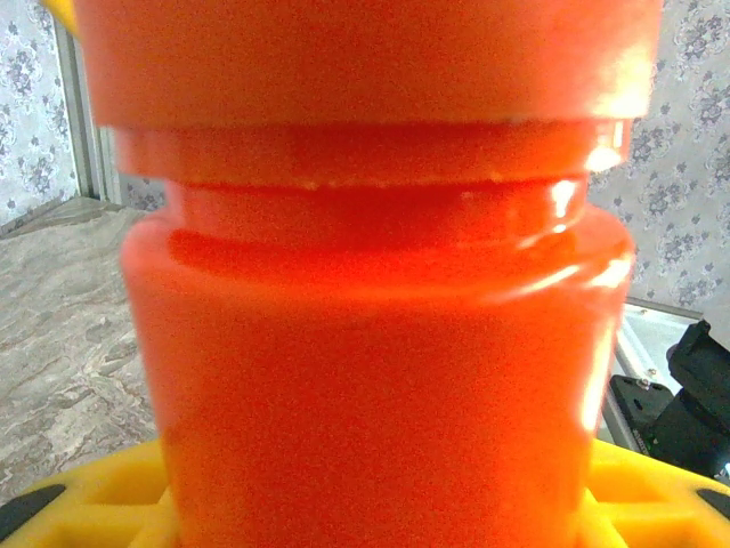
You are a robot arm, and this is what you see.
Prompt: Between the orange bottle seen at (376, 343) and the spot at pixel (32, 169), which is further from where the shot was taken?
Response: The spot at pixel (32, 169).

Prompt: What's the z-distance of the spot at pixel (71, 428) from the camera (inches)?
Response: 13.3 inches.

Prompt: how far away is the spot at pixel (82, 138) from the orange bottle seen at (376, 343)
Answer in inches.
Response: 29.9 inches.

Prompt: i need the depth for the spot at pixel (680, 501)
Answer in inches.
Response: 2.4 inches.

